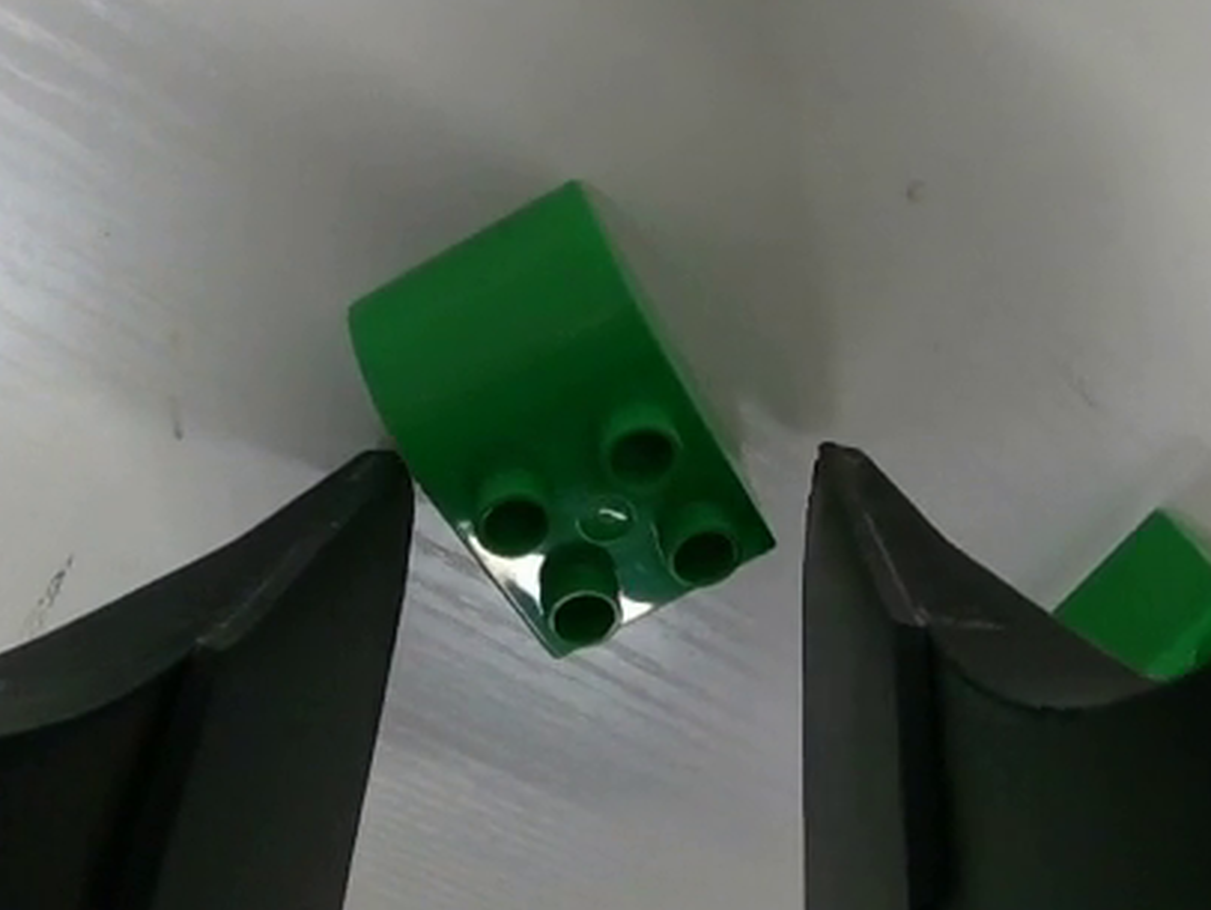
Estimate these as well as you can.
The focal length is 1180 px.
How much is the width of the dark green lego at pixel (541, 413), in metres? 0.031 metres
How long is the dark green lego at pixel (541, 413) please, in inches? 1.9 inches
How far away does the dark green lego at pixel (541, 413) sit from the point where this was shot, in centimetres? 12.8 centimetres
